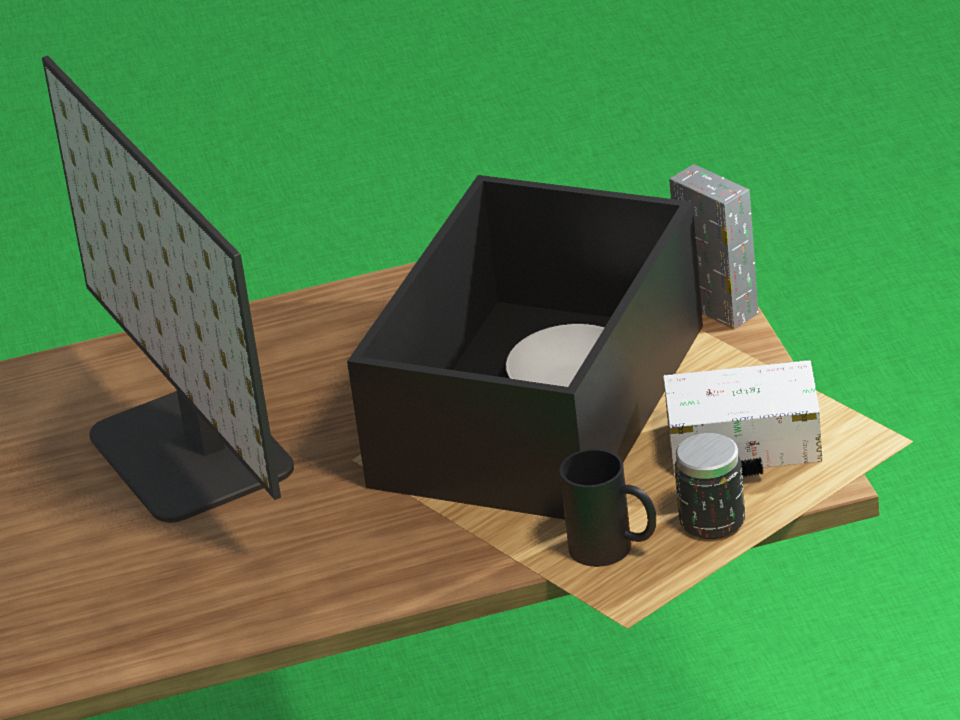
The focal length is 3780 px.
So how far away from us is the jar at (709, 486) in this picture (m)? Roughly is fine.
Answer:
4.0m.
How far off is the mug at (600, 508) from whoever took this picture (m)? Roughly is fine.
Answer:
3.9m.
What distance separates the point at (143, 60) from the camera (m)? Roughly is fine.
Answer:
6.4m.
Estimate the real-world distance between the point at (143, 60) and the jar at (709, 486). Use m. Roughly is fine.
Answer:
2.7m.
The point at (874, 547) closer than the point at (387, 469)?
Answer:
No.
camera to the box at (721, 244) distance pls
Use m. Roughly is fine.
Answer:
4.3m.
